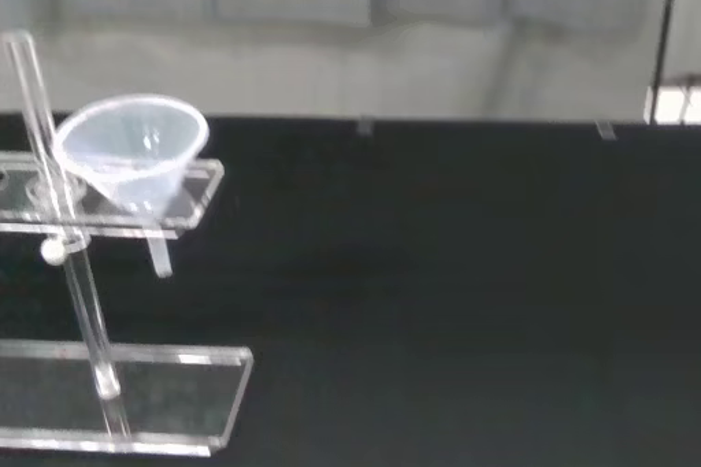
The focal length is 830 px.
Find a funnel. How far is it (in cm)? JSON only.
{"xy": [133, 149], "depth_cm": 53.8}
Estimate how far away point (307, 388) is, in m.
0.652
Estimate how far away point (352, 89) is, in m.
1.410
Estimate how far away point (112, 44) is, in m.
1.348
